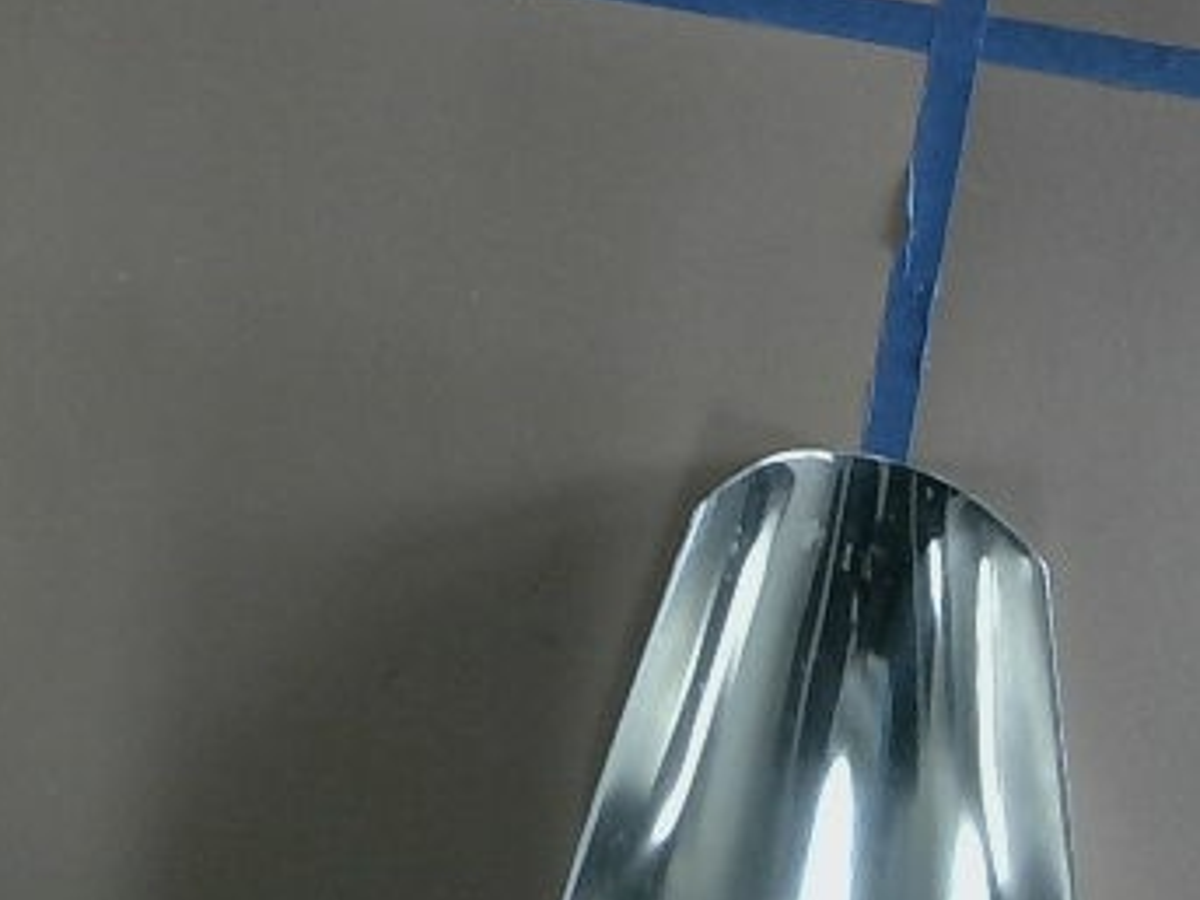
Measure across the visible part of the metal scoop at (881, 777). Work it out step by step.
Physical span ≈ 8.9 cm
Opposite edges: (603, 777), (1061, 777)
Span in pixels = 1061 − 603 = 458 px
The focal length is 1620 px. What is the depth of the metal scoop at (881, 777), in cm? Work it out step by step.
Depth = focal length × physical span / span in pixels = 1620 × 8.9 / 458 = 31.5 cm
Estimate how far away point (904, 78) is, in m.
0.34
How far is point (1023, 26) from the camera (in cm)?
33.6
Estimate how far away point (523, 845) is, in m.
0.33
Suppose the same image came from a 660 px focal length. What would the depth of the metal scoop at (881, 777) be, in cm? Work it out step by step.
Depth = focal length × physical span / span in pixels = 660 × 8.9 / 458 = 12.8 cm
